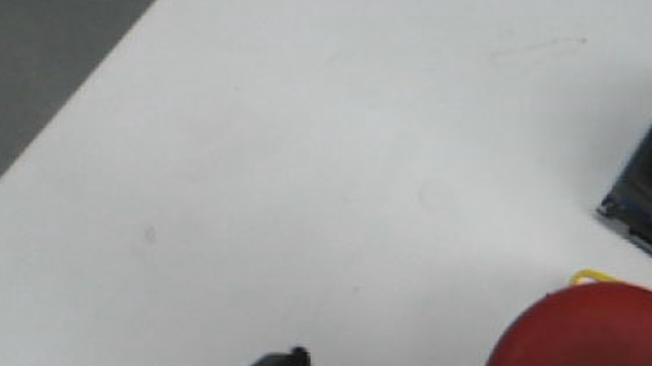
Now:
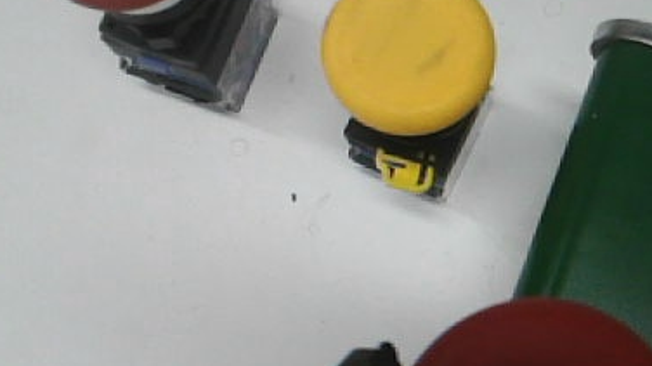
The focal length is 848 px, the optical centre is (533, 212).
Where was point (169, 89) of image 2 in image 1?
[638, 237]
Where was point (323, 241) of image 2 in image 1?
out of view
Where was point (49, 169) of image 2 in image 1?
[468, 292]
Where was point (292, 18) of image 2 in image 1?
out of view
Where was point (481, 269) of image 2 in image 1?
out of view
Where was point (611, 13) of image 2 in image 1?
out of view
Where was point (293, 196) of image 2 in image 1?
out of view
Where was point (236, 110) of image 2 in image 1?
out of view
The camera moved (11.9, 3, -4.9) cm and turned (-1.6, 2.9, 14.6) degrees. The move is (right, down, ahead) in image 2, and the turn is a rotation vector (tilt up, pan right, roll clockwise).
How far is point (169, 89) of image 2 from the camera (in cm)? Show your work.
In image 1: (638, 237)
Lens distortion: small
With the camera's turn undone = (638, 237) rotated by (1.6, -2.9, -14.6) degrees = (595, 192)
Shift in x = 595 - 169 = 426 px
Pixels from centre = 595 - 533 = 62 px
Depth = (focal length × move right - pixels from centre × move ahead) / shift = (848 × 11.9 - 62 × (-4.9)) / 426 = (10091.2 - (-303.8)) / 426 = 10395 / 426 = 24.4 cm
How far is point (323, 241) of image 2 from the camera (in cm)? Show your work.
In image 1: out of view, so can't triangulate
Depth ≈ 25.0 cm
